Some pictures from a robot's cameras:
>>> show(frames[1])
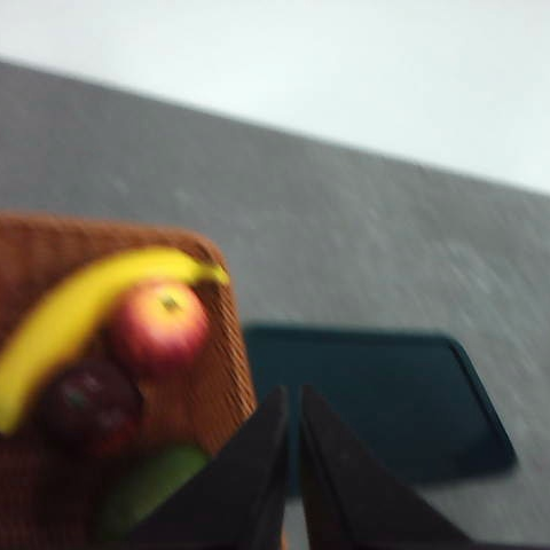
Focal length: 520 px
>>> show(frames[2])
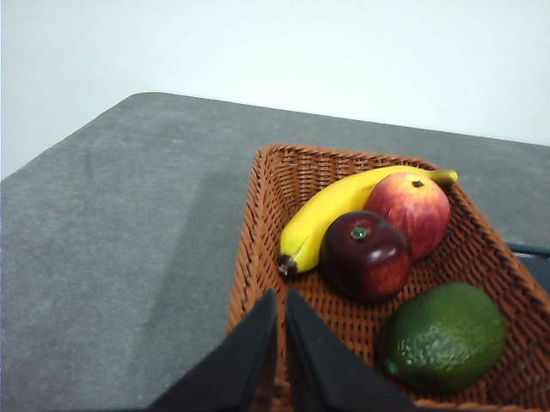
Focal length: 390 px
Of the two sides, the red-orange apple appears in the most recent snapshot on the right.
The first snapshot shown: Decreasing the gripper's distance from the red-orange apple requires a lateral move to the left.
